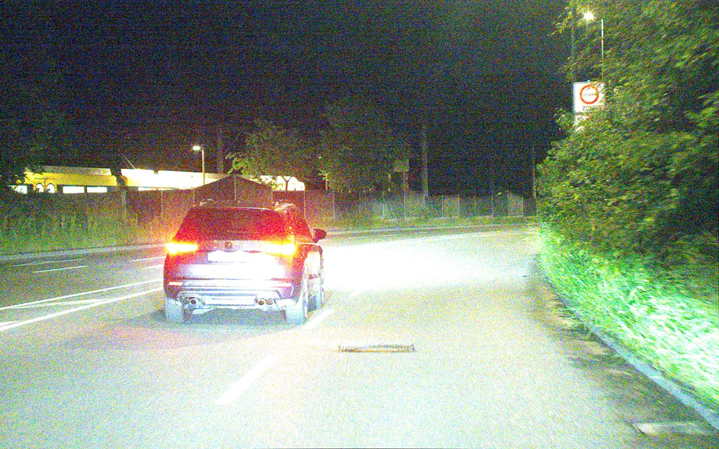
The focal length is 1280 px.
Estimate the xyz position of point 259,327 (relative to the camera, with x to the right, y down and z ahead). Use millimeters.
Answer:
(-1232, 1359, 16248)

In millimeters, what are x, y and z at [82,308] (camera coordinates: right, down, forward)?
(-4110, 1316, 19209)

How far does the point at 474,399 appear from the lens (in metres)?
10.3

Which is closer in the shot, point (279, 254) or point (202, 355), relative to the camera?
point (202, 355)

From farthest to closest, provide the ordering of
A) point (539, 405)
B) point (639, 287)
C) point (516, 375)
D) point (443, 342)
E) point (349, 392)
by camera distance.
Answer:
point (443, 342) > point (639, 287) > point (516, 375) > point (349, 392) > point (539, 405)

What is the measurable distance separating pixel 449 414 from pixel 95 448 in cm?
273

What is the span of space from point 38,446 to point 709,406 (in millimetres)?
4705

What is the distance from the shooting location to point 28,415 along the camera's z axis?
952 centimetres

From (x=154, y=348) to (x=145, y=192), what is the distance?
36096mm

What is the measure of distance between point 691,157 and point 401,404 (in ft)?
10.6

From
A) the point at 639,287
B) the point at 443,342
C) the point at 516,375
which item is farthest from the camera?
the point at 443,342

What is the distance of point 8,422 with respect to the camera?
9260mm

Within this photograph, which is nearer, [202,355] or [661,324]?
[661,324]

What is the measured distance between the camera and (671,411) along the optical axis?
9717mm

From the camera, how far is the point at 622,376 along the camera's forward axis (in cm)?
1166

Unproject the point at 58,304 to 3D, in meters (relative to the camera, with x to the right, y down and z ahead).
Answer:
(-4.69, 1.31, 20.12)

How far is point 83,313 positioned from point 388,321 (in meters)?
4.38

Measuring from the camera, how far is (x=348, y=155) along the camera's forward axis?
225 feet

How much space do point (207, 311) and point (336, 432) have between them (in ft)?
21.5

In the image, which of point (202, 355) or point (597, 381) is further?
point (202, 355)

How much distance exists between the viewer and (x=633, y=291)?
13.5 metres

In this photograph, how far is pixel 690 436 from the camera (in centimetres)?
881

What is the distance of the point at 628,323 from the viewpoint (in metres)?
12.7
